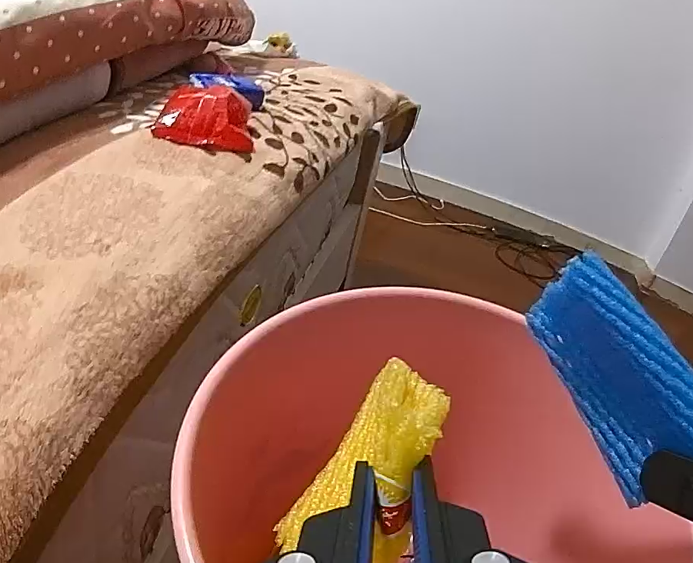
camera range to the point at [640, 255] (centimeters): 158
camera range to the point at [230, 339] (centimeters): 38
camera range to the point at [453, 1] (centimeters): 135
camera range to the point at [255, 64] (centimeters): 72
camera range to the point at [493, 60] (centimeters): 141
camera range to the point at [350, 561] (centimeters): 8
